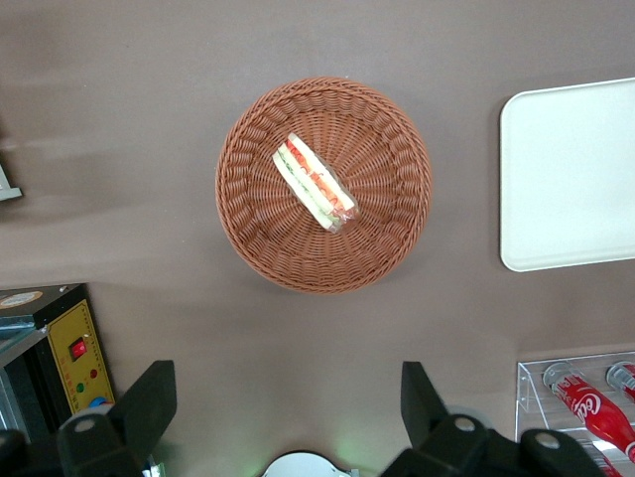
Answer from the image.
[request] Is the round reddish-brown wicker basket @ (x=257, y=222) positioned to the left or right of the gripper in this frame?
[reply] Left
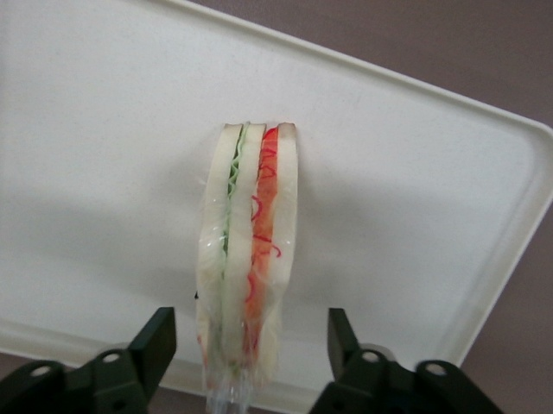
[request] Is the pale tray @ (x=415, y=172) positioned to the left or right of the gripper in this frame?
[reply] Right
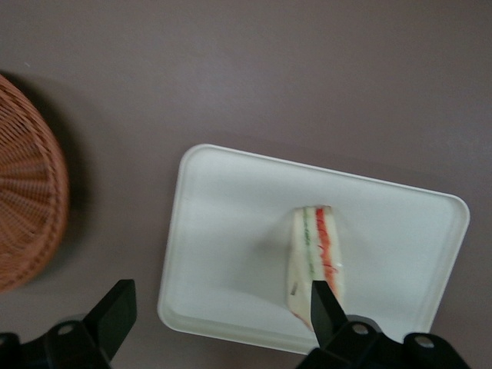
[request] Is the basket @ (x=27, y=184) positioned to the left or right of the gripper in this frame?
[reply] Left
